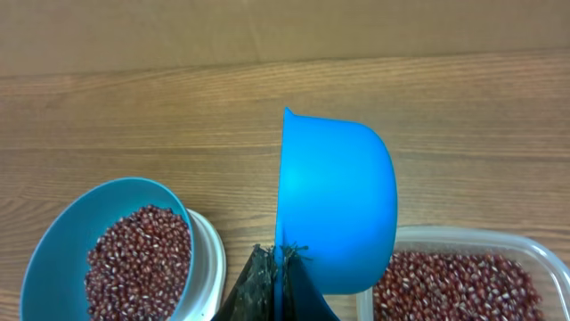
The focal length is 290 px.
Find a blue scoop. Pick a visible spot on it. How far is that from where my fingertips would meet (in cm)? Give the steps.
Where the fingertips would meet: pixel (281, 265), depth ≈ 9.5 cm
Blue scoop: pixel (337, 199), depth ≈ 9.6 cm
Ahead = object depth − fingertip depth = 9.6 − 9.5 = 0.1 cm
Right of the fingertips ≈ 1.8 cm
Down from the fingertips ≈ -2.1 cm
Total distance = √(ahead² + right² + down²) = √(0.1² + 1.8² + (-2.1)²) = 2.8 cm
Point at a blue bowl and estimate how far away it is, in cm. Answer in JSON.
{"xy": [54, 298], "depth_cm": 27.7}
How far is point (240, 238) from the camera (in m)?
0.351
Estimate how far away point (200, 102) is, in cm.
46.2
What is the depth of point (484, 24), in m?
0.373
